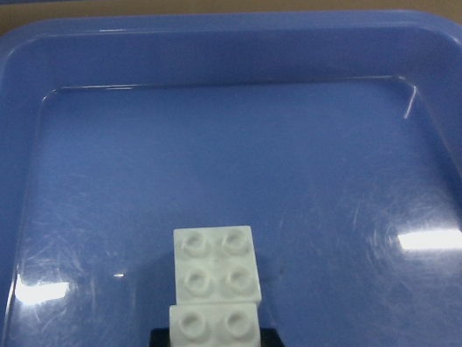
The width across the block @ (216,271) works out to 3.2 cm.
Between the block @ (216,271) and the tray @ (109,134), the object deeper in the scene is the tray.
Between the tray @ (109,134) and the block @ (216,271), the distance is 10.5 cm.
